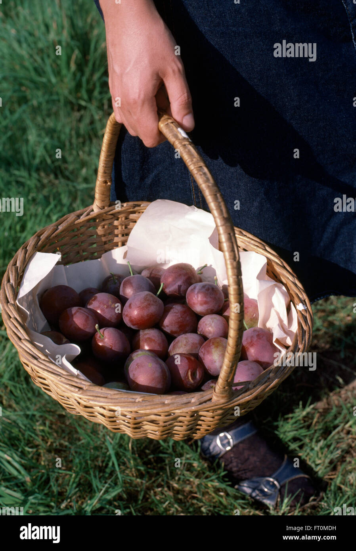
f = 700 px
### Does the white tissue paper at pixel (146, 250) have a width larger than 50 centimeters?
No.

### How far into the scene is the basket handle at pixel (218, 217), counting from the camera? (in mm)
Somewhere near 627 millimeters.

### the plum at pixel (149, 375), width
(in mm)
About 45 millimeters, judging by the image.

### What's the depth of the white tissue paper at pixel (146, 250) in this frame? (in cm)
The depth is 85.4 centimeters.

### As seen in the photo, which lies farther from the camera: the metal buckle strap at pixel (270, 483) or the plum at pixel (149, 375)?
The metal buckle strap is more distant.

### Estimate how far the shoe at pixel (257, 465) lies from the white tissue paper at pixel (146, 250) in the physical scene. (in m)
Just about 0.295 meters.

